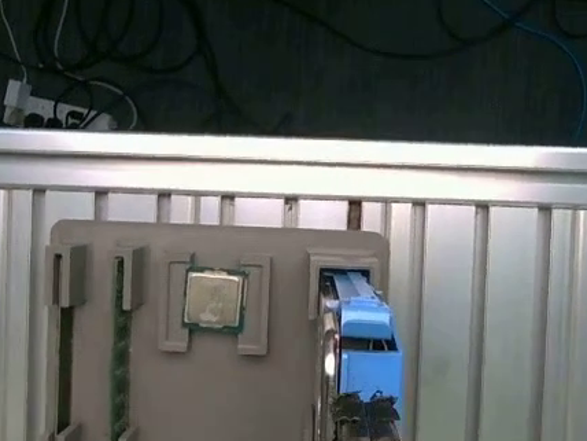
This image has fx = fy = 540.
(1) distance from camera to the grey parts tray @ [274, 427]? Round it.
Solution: 34 cm.
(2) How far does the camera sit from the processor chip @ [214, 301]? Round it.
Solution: 32 cm.
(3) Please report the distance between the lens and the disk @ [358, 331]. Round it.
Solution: 18 cm.
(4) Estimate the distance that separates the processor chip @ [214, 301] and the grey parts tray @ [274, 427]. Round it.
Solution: 9 cm.
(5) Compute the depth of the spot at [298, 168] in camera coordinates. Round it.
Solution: 34 cm.
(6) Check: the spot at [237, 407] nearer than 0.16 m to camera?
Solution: No.
